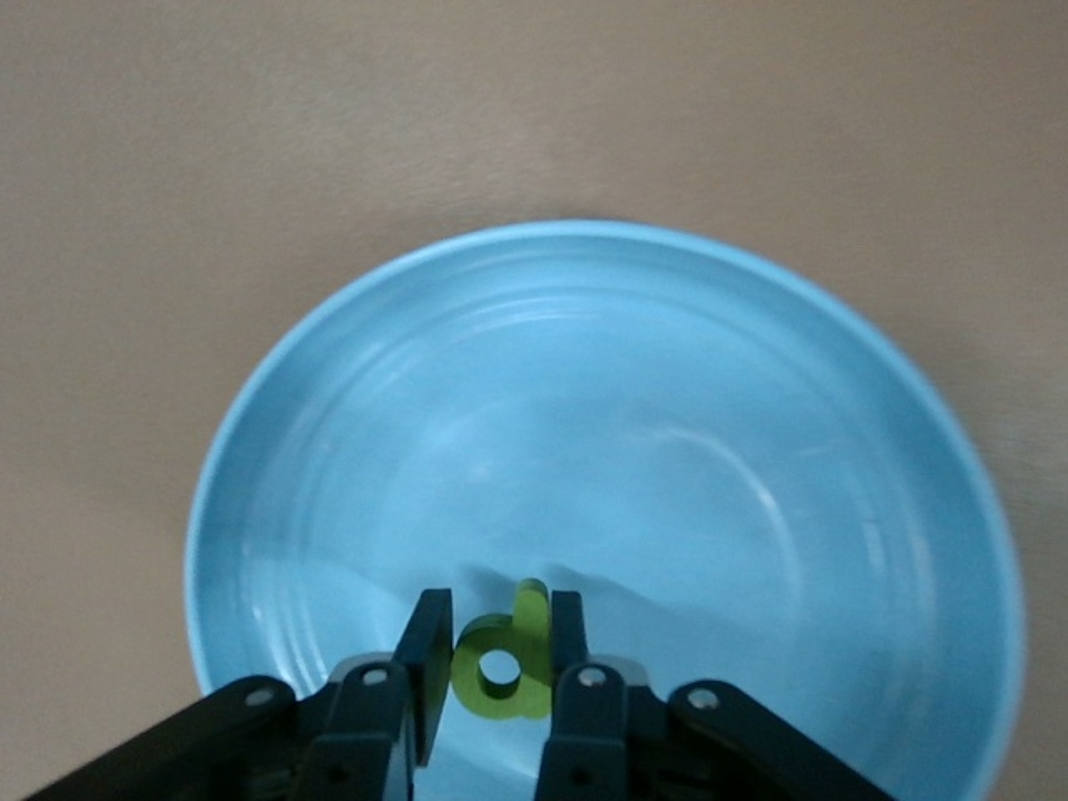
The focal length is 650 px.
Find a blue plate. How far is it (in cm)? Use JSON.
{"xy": [624, 413], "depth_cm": 16.3}
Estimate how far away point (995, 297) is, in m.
0.153
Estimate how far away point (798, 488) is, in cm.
15.9
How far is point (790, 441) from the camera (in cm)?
15.7
